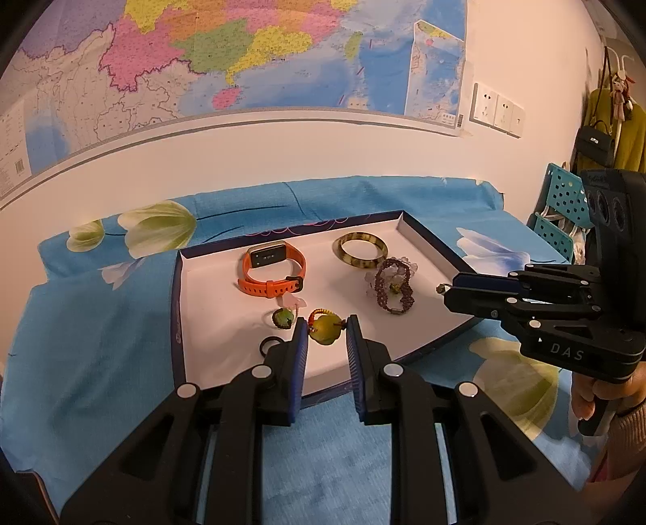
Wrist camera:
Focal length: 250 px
What's the camera's distance to the map at (242, 61)?
=> 22.5 cm
How far off is the map at (242, 61) from the orange watch at (274, 271)?
=> 27.0 cm
Could you work out the distance between the white tray at (180, 328) and the spot at (393, 118)?
=> 40.7 cm
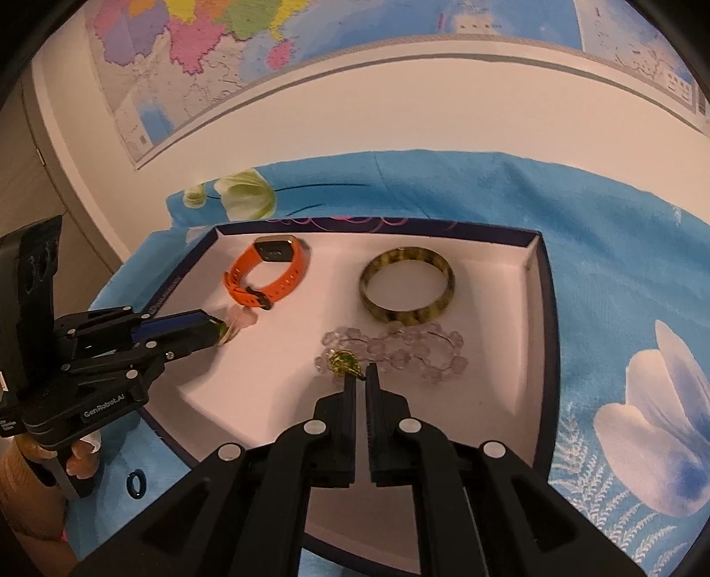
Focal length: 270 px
What's the camera's distance to the white-lined tray at (500, 275)?
=> 16.1 cm
How far off is the white-lined tray at (500, 275) from the pink charm at (242, 317)?
=> 18.1 cm
Could you work out the distance between the orange watch at (266, 275) and the spot at (183, 393)?
=> 11.6 cm
